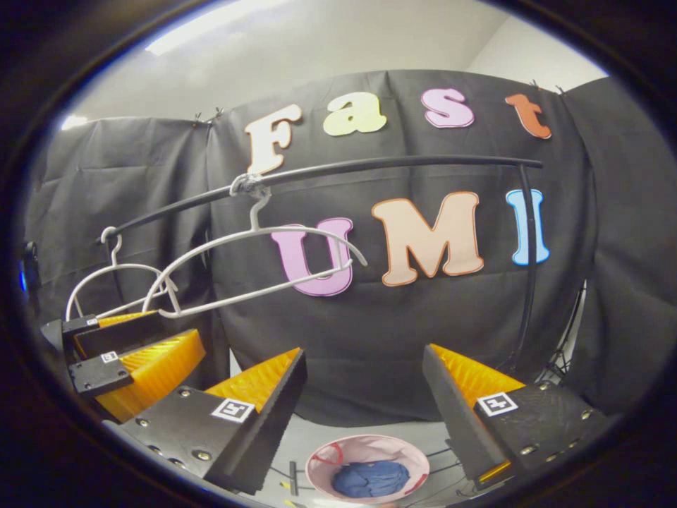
closer one? the rail @ (388, 164) / the surface at (283, 350)
[A] the surface at (283, 350)
[B] the rail @ (388, 164)
B
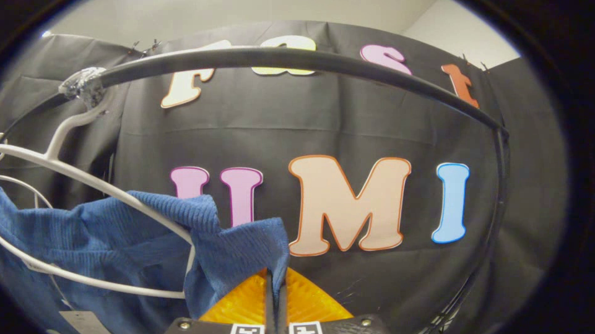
closer one? the surface at (257, 59) / the surface at (272, 177)
[A] the surface at (257, 59)
[B] the surface at (272, 177)
A
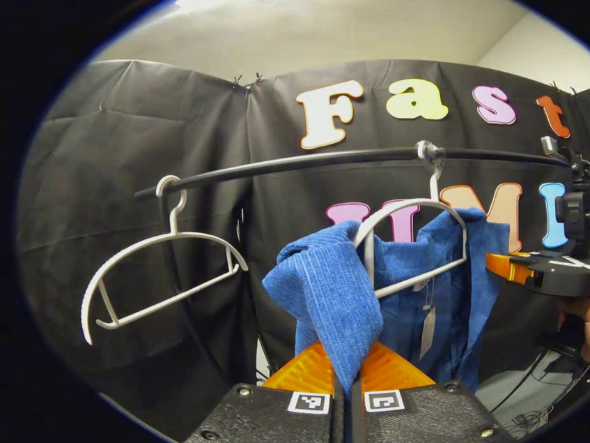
closer one? the surface at (212, 263) / the surface at (251, 156)
[A] the surface at (212, 263)
[B] the surface at (251, 156)
A
